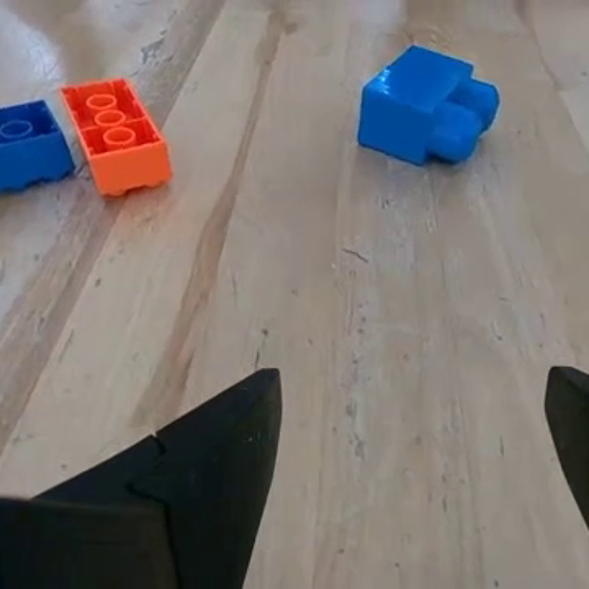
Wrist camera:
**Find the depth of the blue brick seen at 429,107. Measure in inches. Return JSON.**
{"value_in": 10.0}

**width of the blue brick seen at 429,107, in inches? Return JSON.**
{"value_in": 2.6}

